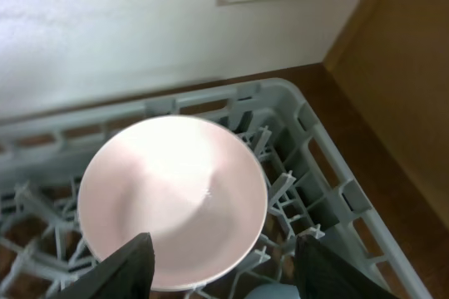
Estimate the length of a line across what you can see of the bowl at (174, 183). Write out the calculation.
True span ≈ 12.7 cm
Edges: (94, 156), (252, 244)
Apparent span = sqrt((252 - 94)^2 + (244 - 156)^2) = 181 px
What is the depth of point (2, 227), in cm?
25.5
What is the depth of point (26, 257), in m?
0.247
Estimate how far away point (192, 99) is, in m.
0.282
